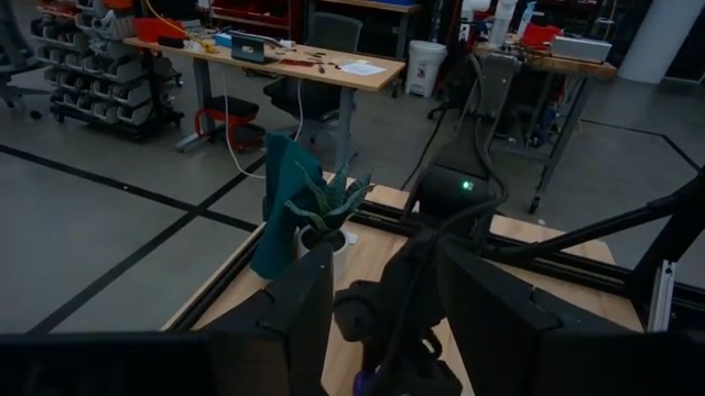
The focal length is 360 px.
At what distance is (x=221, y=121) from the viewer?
337.4 cm

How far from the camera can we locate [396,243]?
0.804 metres

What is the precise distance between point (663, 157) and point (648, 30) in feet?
7.613

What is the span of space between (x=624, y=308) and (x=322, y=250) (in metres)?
0.831

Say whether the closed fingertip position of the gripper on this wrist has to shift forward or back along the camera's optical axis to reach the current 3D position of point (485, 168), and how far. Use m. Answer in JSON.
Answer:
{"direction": "forward", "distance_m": 0.275}

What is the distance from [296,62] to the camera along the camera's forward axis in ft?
8.249

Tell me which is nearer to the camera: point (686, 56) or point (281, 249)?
point (281, 249)

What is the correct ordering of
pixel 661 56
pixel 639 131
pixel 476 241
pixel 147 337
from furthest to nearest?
pixel 661 56
pixel 639 131
pixel 476 241
pixel 147 337

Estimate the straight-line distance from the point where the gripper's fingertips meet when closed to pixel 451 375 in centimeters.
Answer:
30.5

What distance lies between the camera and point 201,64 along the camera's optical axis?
121.02 inches

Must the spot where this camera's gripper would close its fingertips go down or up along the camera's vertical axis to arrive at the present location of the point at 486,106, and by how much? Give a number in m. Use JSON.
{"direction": "up", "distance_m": 0.135}

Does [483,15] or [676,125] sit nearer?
[483,15]

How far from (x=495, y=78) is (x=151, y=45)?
2.957 m

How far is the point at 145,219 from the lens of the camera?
7.472 ft

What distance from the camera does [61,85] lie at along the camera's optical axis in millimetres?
3152

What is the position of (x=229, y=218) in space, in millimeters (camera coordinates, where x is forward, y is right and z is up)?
(2375, -835, -112)

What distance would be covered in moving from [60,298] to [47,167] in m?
1.511

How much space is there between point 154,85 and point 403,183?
2403mm

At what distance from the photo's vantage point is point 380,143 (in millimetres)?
3576

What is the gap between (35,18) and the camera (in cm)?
298.9

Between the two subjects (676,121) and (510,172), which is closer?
(510,172)

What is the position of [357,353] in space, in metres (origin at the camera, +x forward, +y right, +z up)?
(0.561, 0.004, -0.240)

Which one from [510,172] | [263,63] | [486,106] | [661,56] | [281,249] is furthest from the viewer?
[661,56]

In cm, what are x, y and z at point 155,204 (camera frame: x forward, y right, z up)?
(243.5, -136.8, -1.7)

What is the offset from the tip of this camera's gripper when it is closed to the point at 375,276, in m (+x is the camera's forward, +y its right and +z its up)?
(0.601, 0.030, -0.131)

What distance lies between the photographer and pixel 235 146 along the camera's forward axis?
317.4 centimetres

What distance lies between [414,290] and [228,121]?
10.356ft
